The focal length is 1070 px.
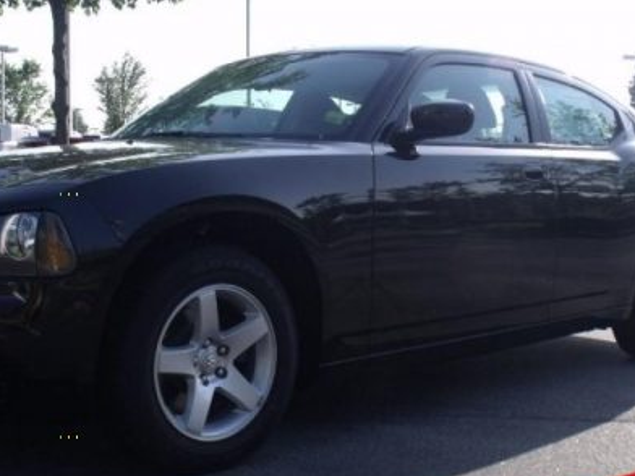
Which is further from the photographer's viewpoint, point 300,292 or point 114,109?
point 114,109

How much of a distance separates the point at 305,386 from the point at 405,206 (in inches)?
29.6

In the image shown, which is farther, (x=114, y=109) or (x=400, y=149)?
(x=114, y=109)

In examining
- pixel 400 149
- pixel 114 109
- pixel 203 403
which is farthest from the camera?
pixel 114 109

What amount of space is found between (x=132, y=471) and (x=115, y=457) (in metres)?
0.18

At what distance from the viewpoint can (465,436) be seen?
401cm

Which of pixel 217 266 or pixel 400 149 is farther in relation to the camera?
pixel 400 149

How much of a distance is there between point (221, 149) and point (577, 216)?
186cm

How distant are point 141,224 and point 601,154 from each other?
8.97 ft

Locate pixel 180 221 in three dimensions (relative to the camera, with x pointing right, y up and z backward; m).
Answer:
(-0.42, 0.05, -3.29)

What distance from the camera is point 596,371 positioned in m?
5.38

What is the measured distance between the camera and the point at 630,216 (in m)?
5.20

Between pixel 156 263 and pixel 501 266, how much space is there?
5.39 ft

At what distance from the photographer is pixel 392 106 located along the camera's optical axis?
4.17 m

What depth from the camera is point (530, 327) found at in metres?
4.62

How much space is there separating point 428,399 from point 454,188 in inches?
39.7

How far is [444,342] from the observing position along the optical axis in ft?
13.7

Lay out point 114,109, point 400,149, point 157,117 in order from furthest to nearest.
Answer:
1. point 114,109
2. point 157,117
3. point 400,149

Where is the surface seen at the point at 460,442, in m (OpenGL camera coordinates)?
(0.52, -0.74, -3.91)

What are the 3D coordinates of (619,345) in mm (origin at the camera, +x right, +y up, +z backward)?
(1578, -565, -5711)

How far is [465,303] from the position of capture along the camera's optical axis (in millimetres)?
4221

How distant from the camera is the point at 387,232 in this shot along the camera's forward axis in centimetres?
388

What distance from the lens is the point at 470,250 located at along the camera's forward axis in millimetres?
4194
